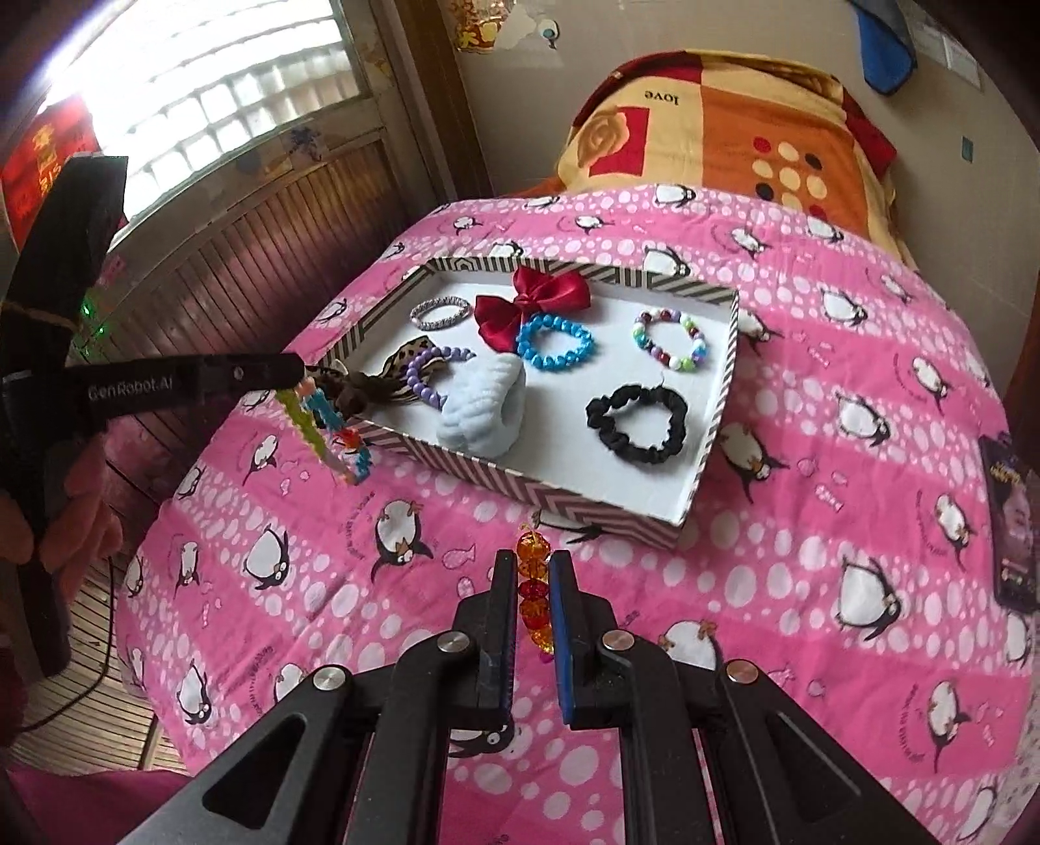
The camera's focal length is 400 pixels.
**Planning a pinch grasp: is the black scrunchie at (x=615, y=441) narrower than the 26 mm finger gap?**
no

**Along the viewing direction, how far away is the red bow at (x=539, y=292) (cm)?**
~34.3 cm

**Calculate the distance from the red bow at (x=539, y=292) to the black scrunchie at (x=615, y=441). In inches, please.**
~7.0 in

